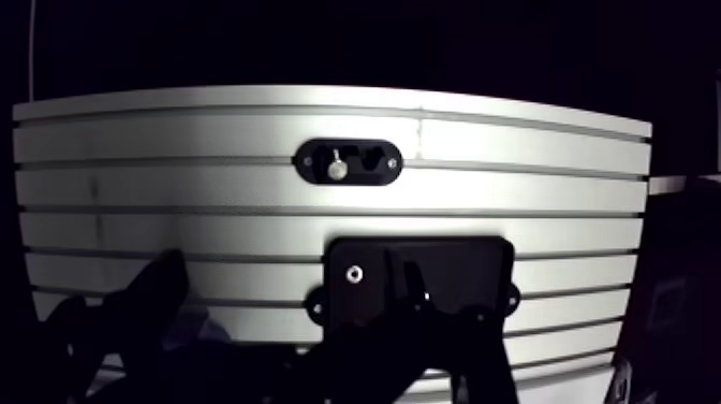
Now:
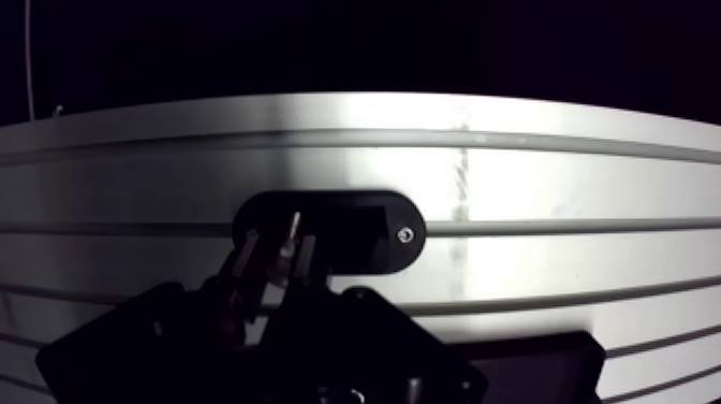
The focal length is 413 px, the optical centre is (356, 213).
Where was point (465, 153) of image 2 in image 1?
[421, 121]
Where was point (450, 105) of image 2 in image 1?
[413, 95]
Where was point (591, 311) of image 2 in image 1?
[504, 223]
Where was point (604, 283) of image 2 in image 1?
[511, 204]
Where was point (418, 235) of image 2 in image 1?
[398, 164]
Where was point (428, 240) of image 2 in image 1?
[402, 168]
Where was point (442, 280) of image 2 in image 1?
[409, 194]
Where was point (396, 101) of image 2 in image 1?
[385, 92]
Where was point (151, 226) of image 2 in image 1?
[234, 159]
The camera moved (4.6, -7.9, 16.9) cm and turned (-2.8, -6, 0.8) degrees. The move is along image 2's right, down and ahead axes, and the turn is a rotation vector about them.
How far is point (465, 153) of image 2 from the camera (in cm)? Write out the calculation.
Match in image 1: (421, 121)
Lens distortion: small
Corrected for the turn = (421, 121) rotated by (2.8, 6, -0.8) degrees = (466, 96)
Disparity in y = 96 - 153 = -57 px
Pixels from centre = 96 - 213 = -117 px
Depth = (focal length * move down - pixels from centre * move ahead) / disparity = (413 * (-7.9) - (-117) * 16.9) / (-57) = (-3262.7 - (-1977.3)) / (-57) = -1285.4 / (-57) = 22.6 cm
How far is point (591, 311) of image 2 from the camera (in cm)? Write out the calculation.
Match in image 1: (504, 223)
Lens distortion: too large to triangulate
Estimated depth: about 24.2 cm
